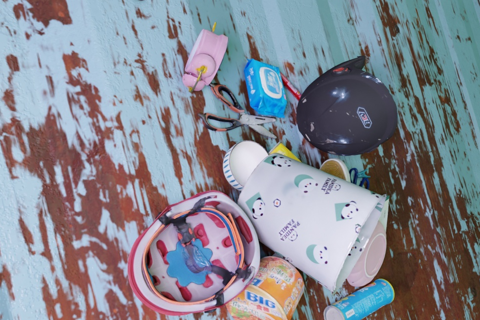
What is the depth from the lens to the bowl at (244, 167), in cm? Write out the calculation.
Edges: (258, 143), (228, 182)
Physical size parallel to the image plane ≈ 11.2 cm
Size in the image = √((258 − 228)² + (182 − 143)²) = 49 px
Focal length ≈ 450 px
Distance from the camera = focal length × physical size / size in the image = 450 × 11.2 / 49 = 102.9 cm
